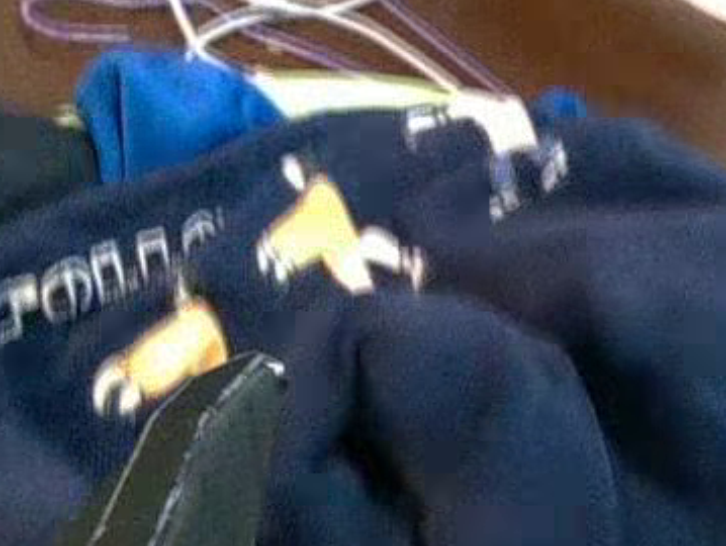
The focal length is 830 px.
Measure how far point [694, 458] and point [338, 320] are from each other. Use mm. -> 80 mm
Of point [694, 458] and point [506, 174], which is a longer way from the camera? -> Point [506, 174]
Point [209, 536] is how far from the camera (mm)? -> 83 mm
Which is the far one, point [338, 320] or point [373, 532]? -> Point [338, 320]
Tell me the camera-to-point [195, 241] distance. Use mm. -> 211 mm
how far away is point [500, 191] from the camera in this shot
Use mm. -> 230 mm
